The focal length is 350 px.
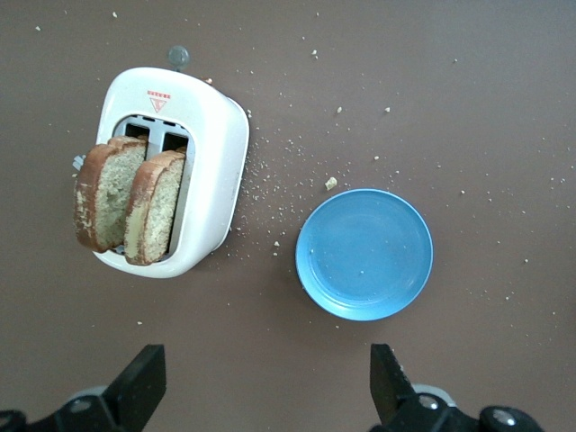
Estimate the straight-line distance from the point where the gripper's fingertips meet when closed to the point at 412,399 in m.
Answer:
0.08

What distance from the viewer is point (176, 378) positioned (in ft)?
1.89

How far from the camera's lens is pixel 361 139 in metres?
0.50

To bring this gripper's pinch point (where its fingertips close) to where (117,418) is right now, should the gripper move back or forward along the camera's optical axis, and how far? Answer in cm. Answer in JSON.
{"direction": "back", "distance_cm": 5.3}

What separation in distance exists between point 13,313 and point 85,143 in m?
0.31

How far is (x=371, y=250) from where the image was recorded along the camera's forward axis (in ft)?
1.70

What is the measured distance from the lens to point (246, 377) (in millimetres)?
570

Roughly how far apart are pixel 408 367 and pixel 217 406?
32.1 centimetres

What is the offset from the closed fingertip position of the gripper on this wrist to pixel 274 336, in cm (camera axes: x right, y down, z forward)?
(-1.7, 12.3, 39.1)

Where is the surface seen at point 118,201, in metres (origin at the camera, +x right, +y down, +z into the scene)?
(-0.166, -0.018, 0.334)

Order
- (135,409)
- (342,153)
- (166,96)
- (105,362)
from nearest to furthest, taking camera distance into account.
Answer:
(135,409)
(166,96)
(342,153)
(105,362)

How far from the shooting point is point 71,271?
0.55m

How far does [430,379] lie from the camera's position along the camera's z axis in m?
0.56

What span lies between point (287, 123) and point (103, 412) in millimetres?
447

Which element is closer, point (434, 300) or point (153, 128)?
point (153, 128)

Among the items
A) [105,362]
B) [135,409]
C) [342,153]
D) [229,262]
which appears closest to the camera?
[135,409]

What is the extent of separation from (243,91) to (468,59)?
315 millimetres

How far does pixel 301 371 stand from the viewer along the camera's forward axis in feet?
1.85

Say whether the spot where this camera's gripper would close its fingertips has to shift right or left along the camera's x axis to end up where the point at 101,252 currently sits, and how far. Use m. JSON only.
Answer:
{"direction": "left", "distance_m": 0.167}

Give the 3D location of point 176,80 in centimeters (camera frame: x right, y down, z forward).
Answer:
(-11.4, -13.9, 34.5)

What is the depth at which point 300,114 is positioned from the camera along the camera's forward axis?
49.7cm

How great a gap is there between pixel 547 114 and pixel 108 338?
29.39 inches

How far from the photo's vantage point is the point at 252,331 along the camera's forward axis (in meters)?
0.56

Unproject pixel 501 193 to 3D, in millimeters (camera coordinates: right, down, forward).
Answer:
(307, -38, 503)

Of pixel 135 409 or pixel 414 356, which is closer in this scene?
pixel 135 409

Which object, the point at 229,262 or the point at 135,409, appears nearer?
the point at 135,409

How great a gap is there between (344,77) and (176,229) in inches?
12.15
